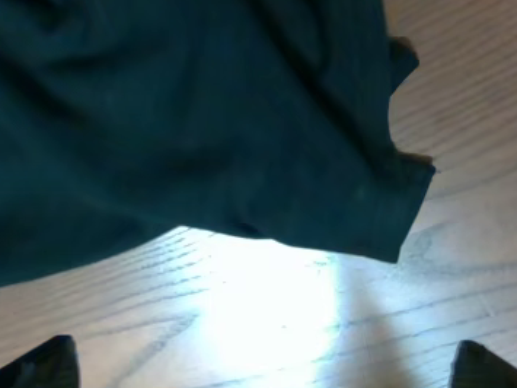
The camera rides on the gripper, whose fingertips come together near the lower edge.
To line the hand up with the dark fabric at (x=76, y=97), how far left or right, and how far up or down? 99 mm left, 20 mm up
How far forward along the approach axis does the dark fabric at (x=76, y=97) sit relative to the gripper's fingertips? 173 mm
